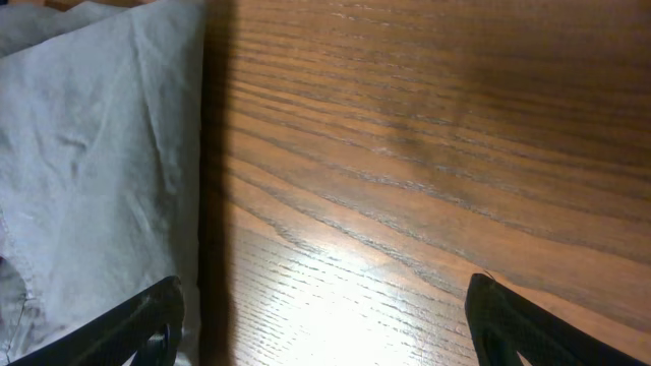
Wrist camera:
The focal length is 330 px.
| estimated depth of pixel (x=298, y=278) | 20.5 cm |
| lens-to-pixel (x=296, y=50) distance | 20.2 cm |
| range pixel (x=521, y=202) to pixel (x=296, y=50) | 15.1 cm |
